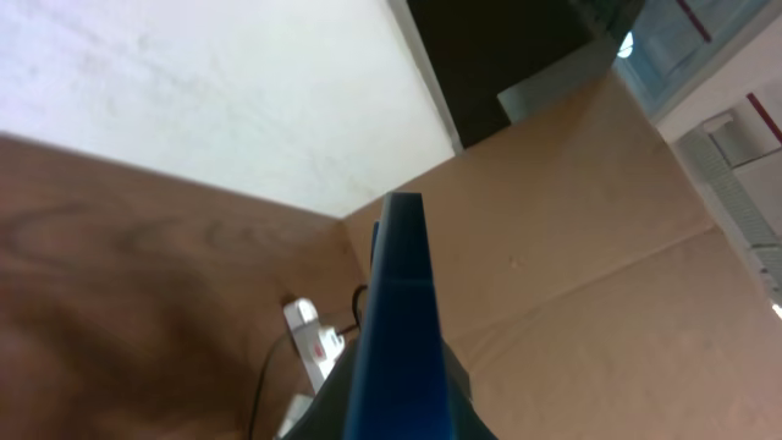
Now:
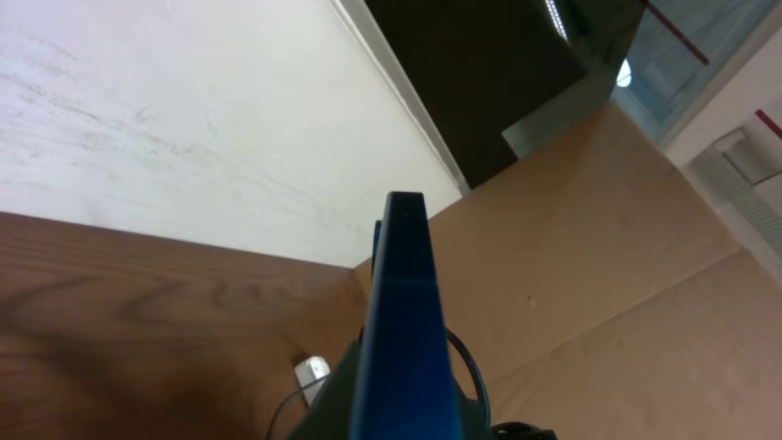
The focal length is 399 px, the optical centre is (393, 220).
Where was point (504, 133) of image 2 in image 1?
[499, 96]
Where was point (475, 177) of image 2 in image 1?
[469, 137]
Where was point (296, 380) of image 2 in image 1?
[285, 322]
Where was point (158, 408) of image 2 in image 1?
[155, 336]
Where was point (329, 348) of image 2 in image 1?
[317, 293]
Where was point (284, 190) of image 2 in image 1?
[281, 133]
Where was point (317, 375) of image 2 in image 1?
[305, 318]
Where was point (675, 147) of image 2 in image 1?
[666, 123]
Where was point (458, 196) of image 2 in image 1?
[451, 154]
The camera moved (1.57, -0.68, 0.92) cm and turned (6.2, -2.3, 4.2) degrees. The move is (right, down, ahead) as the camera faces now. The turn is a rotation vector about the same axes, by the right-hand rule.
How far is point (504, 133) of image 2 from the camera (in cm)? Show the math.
Same point in image 1: (499, 96)
Lens distortion: small
With the camera's turn undone = (499, 96) rotated by (-6.2, 2.3, -4.2) degrees = (505, 133)
Disparity in x = 505 - 504 = 1 px, too small to triangulate
Depth by eye ≈ 102.1 cm
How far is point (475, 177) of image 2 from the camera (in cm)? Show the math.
Same point in image 1: (469, 137)
Lens distortion: small
With the camera's turn undone = (469, 137) rotated by (-6.2, 2.3, -4.2) degrees = (480, 175)
Disparity in x = 480 - 475 = 5 px, too small to triangulate
Depth by eye ≈ 102.9 cm
